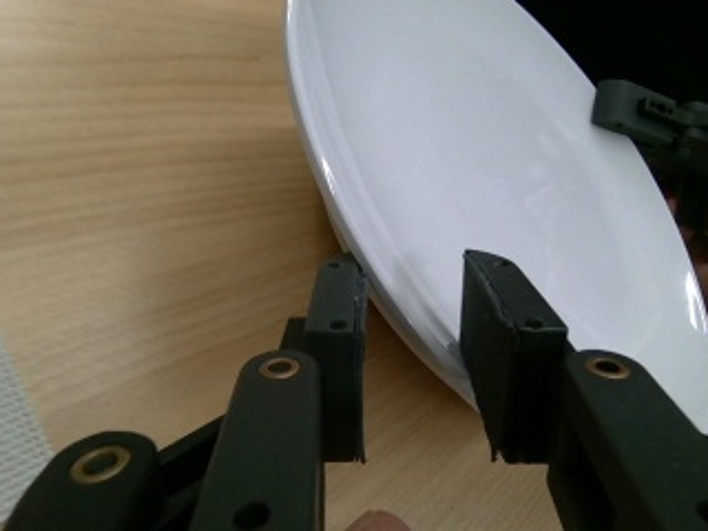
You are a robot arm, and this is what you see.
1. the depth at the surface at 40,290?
0.127 meters
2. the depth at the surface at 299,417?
0.061 meters
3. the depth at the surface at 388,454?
0.158 meters
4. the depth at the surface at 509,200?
0.192 meters
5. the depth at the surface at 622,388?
0.064 meters
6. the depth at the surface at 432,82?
0.194 meters
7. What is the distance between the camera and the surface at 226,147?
0.187 meters
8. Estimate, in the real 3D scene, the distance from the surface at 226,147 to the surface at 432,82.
0.086 meters
